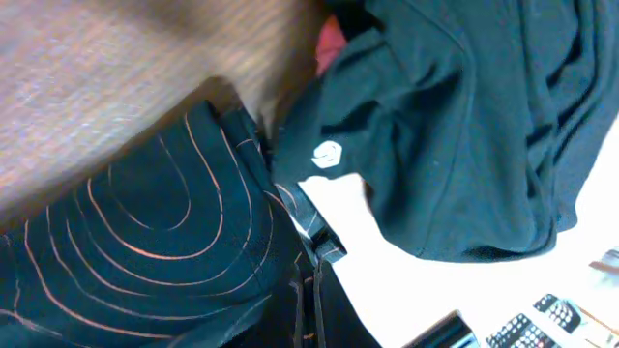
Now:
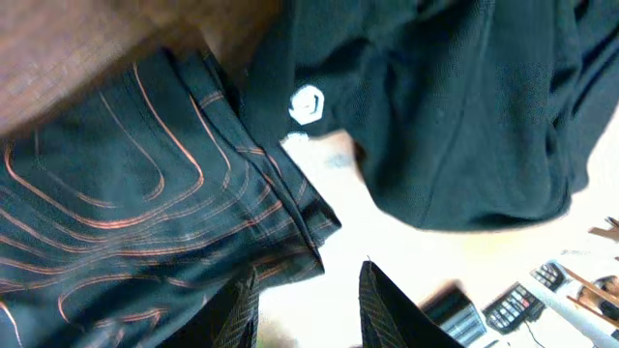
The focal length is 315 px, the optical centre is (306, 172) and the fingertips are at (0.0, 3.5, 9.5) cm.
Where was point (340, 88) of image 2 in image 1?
[355, 141]
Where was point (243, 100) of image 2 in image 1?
[277, 150]
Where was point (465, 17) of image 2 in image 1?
[453, 93]
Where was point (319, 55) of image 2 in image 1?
[339, 117]
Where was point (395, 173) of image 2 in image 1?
[398, 209]
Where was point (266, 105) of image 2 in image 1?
[295, 155]
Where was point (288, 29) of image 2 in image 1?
[317, 101]
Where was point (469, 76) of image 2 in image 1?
[458, 134]
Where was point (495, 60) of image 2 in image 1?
[480, 121]
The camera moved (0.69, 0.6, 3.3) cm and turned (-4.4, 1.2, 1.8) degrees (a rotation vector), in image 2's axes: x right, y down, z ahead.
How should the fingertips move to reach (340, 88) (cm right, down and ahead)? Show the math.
In image 1: (355, 141)
Lens distortion: small
Corrected for the turn = (355, 141) rotated by (4.4, -1.2, -1.8) degrees = (347, 115)
Disparity in y = 115 - 88 = 27 px
Pixels from centre = 115 - 172 = -57 px
Depth = (focal length · move down - pixels from centre · move ahead) / disparity = (315 · 0.6 - (-57) · 3.3) / 27 = (189 - (-188.1)) / 27 = 377.1 / 27 = 14.0 cm
Right of the camera = (x - centre x) · depth / focal length = (340 - 306) · 14.0 / 315 = 1.5 cm
Down from the camera = (y - centre y) · depth / focal length = (88 - 172) · 14.0 / 315 = -3.7 cm
From the fingertips = (right, down, depth) - fingertips = (1.5, -3.7, 14.0) - (0.0, 3.5, 9.5) = (1.5, -7.2, 4.5) cm
Between the fingers? no
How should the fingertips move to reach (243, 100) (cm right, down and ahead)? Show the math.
In image 1: (277, 150)
Lens distortion: small
Corrected for the turn = (277, 150) rotated by (4.4, -1.2, -1.8) degrees = (269, 126)
Disparity in x = 269 - 243 = 26 px
Pixels from centre = 269 - 306 = -37 px
Depth = (focal length · move right - pixels from centre · move ahead) / disparity = (315 · 0.69 - (-37) · 3.3) / 26 = (217.35 - (-122.1)) / 26 = 339.45 / 26 = 13.1 cm
Right of the camera = (x - centre x) · depth / focal length = (243 - 306) · 13.1 / 315 = -2.6 cm
Down from the camera = (y - centre y) · depth / focal length = (100 - 172) · 13.1 / 315 = -3.0 cm
From the fingertips = (right, down, depth) - fingertips = (-2.6, -3.0, 13.1) - (0.0, 3.5, 9.5) = (-2.6, -6.5, 3.6) cm
Between the fingers? no
